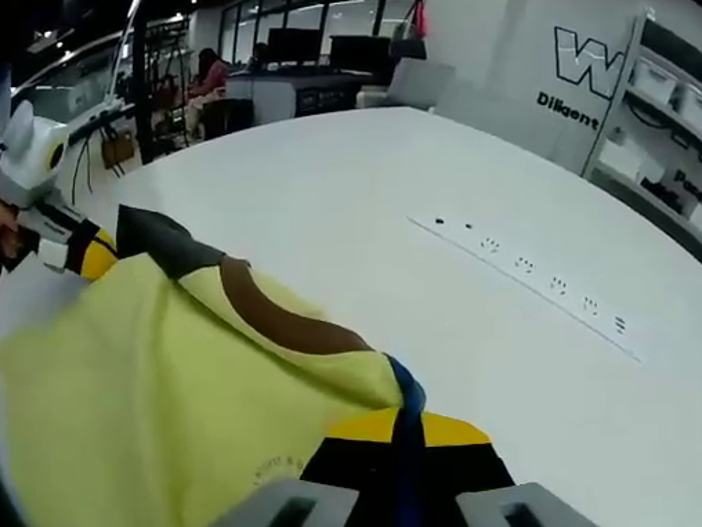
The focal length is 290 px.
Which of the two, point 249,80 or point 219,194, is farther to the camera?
point 249,80

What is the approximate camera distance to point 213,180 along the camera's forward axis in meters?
0.363

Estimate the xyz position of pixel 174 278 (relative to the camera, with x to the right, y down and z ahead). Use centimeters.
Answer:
(-13.7, 1.0, 19.5)

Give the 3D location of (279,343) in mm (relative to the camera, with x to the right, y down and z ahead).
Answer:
(-40, 43, 152)

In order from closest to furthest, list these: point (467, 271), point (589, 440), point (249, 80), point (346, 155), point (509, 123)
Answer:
point (589, 440) < point (467, 271) < point (346, 155) < point (509, 123) < point (249, 80)

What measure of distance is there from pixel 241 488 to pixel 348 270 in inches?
7.02

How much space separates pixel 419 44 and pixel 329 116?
1.910 meters

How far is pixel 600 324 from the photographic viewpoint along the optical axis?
7.84 inches

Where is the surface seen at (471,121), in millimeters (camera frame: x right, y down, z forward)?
(384, -487, 832)

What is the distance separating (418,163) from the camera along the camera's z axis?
44.2cm

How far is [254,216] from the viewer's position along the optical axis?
29.5 centimetres

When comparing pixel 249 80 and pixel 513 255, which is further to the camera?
pixel 249 80

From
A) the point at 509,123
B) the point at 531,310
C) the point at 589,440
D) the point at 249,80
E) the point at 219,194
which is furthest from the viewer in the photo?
the point at 249,80

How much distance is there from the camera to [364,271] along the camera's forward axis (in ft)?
0.781

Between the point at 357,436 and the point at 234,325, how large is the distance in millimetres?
111

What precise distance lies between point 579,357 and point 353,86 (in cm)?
226.6

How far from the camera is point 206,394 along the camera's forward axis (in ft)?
0.476

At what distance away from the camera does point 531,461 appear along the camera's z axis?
11.8cm

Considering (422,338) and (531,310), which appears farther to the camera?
(531,310)

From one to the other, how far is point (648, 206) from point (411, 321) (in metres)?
2.332

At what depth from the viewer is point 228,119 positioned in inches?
77.82

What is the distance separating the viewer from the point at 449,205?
0.340 metres

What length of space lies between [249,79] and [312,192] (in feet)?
7.310
